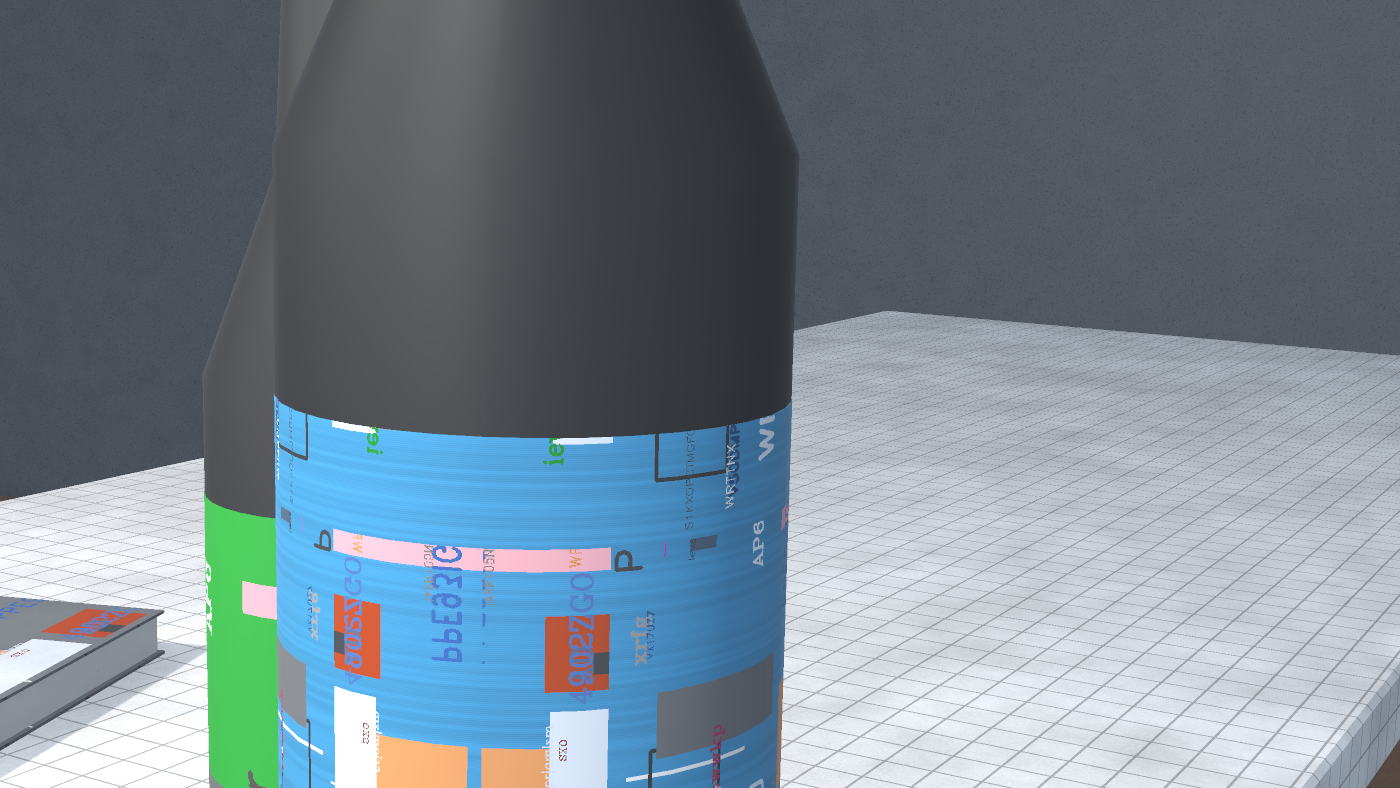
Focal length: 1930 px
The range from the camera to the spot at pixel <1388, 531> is 0.883 m.
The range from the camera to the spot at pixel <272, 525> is 0.355 m.
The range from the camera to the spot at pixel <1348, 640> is 0.705 m.
